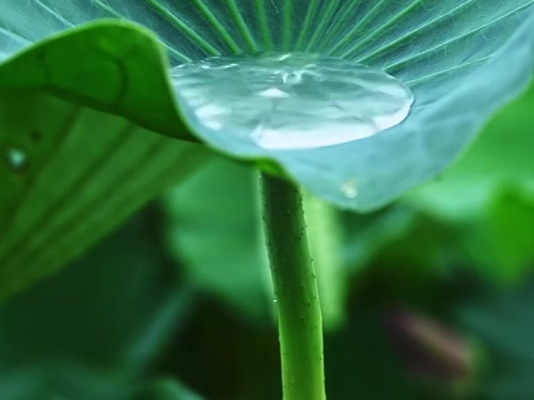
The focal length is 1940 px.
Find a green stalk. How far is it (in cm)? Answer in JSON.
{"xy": [292, 290], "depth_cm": 48.0}
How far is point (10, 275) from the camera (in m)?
0.63
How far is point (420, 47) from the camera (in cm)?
51.6
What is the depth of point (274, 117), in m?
0.47
